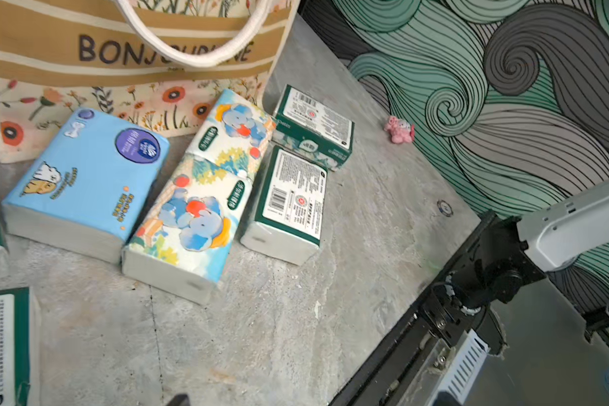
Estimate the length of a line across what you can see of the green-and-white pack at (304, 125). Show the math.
Physical size ≈ 13.8 cm
Edges: (276, 110), (351, 150)
Size in pixels = √((351 − 276)² + (150 − 110)²) = 85 px
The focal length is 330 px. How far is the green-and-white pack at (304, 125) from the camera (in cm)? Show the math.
Depth = focal length × physical size ÷ size in pixels = 330 × 13.8 ÷ 85 = 53.6 cm
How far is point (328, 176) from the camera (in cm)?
58.3
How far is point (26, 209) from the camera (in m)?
0.291
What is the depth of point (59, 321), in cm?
30.1
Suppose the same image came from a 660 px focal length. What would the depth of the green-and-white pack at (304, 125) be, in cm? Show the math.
Depth = focal length × physical size ÷ size in pixels = 660 × 13.8 ÷ 85 = 107.2 cm
